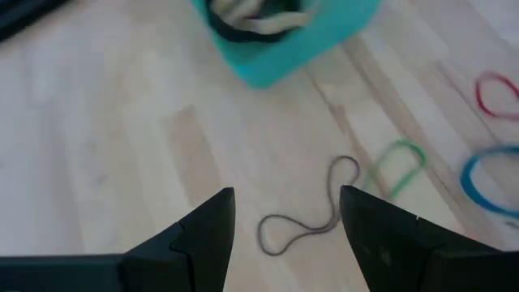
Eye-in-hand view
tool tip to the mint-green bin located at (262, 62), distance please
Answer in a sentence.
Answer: Distance from the claw tips to the mint-green bin located at (262, 62) is estimated at 0.182 metres.
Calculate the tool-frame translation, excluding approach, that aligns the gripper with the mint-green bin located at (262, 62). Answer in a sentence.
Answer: To line the gripper up with the mint-green bin located at (262, 62) in its own frame, it should move 0.010 metres left and 0.047 metres up.
